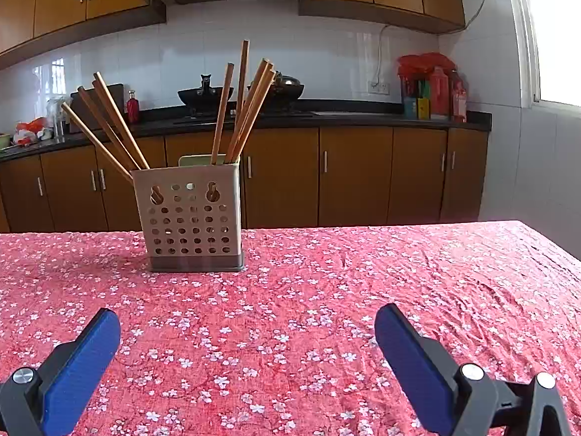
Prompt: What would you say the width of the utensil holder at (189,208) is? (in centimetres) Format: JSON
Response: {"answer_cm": 12.8}

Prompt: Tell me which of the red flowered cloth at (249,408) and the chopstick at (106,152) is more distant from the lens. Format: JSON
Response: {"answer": "chopstick"}

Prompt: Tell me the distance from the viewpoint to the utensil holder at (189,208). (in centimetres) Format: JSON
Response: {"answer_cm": 37.3}

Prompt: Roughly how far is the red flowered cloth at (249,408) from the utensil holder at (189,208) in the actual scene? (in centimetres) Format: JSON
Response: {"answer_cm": 24.3}

